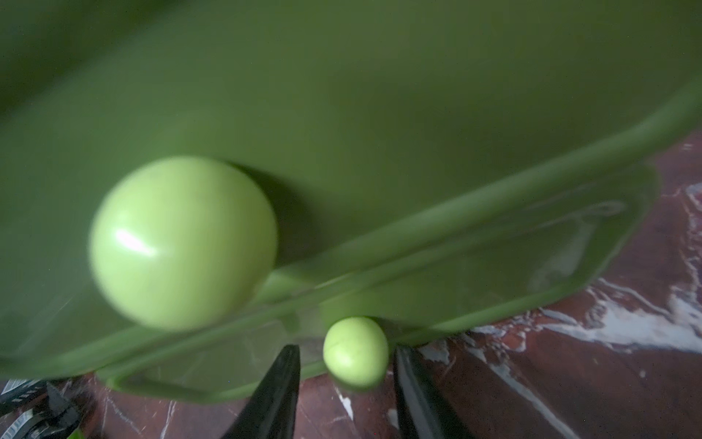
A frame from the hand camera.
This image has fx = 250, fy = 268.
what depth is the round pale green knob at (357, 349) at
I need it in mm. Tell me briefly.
Approximately 83 millimetres.
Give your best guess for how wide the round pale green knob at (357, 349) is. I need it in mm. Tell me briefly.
Roughly 23 millimetres.
